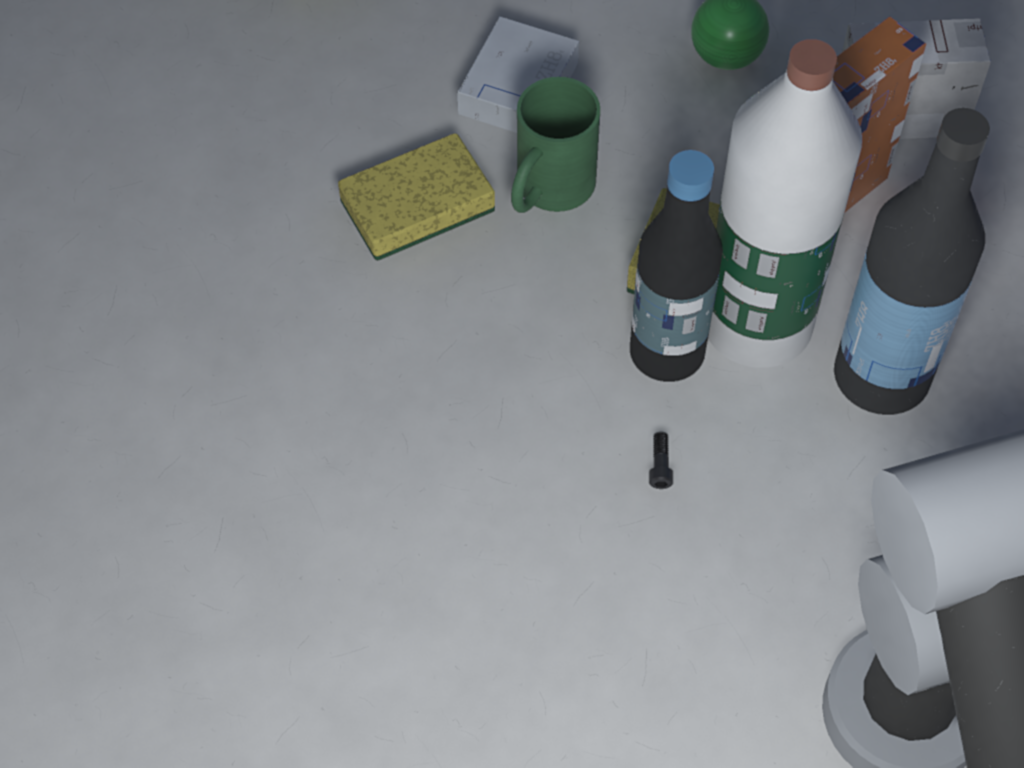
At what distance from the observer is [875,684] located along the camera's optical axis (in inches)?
45.88

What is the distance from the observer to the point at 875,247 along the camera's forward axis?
1216mm

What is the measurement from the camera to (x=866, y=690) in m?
1.190

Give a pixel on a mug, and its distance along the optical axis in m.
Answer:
[556,161], 1.398 m

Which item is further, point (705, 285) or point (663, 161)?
point (663, 161)

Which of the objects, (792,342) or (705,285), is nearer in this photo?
(705,285)

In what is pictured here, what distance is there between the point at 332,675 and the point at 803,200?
465 mm

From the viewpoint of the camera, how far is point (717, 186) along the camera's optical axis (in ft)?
4.815

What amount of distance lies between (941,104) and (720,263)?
312mm

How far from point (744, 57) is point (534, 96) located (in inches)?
7.85

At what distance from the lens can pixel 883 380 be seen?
4.311 ft

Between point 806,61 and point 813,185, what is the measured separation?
89 mm

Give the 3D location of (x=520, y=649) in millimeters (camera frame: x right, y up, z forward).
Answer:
(6, -189, 1258)

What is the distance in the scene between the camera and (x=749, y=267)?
1.271 meters

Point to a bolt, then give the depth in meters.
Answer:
[661,463], 1.317 meters

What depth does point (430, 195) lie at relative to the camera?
56.34 inches

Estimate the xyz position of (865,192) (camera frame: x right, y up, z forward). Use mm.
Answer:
(291, 158, 1454)

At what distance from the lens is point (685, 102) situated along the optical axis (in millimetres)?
1514

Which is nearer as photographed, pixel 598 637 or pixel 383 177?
pixel 598 637
